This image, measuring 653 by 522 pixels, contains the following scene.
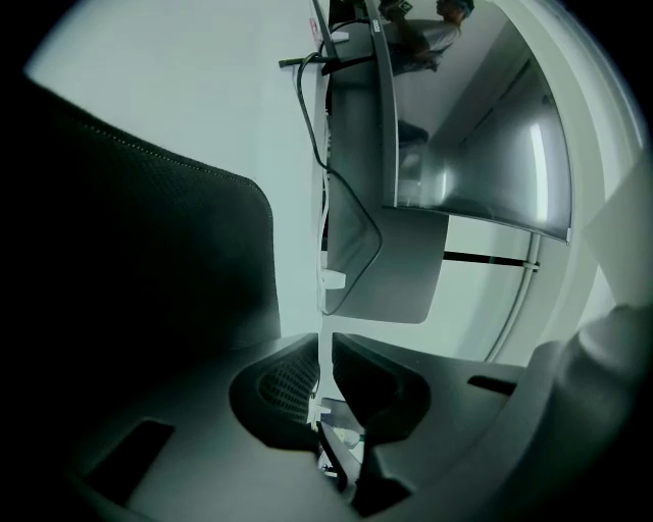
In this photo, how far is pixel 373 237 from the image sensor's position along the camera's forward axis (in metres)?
0.29

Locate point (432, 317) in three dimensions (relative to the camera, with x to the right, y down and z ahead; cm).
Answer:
(48.7, 27.4, 61.0)

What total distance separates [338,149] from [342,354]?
0.34 meters

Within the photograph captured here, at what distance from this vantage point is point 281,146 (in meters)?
0.14

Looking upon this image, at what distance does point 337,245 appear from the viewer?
30.8 centimetres

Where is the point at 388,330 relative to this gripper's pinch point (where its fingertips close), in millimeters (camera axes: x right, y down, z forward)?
(280, 286, 548)

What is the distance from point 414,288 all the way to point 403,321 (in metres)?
0.09

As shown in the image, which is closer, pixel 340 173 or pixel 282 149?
pixel 282 149

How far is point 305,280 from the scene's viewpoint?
0.26 m

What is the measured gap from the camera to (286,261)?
0.611 feet

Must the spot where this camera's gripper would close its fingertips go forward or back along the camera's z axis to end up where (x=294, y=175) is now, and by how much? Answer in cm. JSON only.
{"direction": "forward", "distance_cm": 6.9}

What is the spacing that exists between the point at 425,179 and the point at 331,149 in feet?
0.70

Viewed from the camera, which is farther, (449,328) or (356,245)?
(449,328)

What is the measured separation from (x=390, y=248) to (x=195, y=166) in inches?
11.77

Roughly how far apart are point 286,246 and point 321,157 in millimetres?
199

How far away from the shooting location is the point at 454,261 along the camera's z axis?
1.770ft

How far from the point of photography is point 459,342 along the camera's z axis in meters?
0.62

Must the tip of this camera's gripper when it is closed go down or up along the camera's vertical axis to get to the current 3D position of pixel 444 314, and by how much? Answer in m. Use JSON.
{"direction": "down", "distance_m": 0.209}

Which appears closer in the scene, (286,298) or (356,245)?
(286,298)

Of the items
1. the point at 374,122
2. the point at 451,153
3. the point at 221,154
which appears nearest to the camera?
the point at 221,154

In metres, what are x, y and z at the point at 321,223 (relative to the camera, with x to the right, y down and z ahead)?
(-0.009, -0.068, 0.299)

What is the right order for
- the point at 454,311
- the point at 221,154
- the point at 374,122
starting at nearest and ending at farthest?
the point at 221,154 < the point at 374,122 < the point at 454,311

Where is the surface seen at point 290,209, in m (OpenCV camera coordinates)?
(-0.044, -0.060, 0.182)

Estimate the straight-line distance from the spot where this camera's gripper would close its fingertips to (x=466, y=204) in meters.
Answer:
0.20

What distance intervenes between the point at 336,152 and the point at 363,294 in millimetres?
300

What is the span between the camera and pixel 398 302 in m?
0.31

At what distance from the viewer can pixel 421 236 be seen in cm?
26.9
